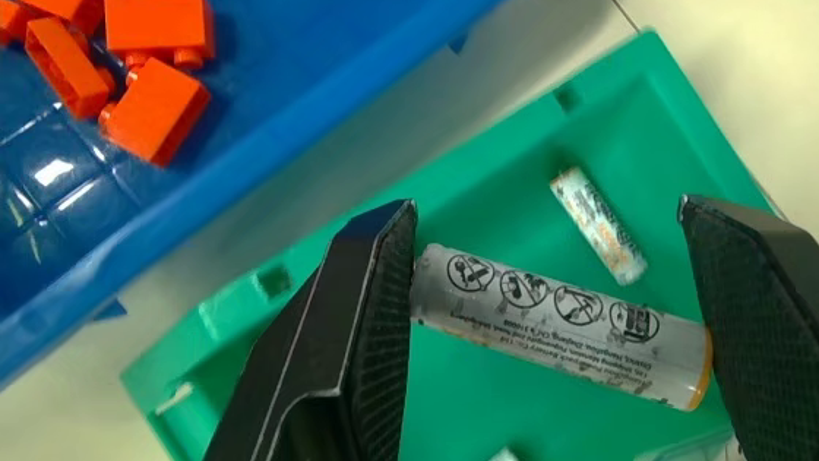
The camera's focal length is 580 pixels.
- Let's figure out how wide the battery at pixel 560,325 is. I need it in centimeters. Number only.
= 1.4
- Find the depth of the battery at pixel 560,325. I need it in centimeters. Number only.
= 9.6
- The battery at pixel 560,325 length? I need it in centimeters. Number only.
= 5.1
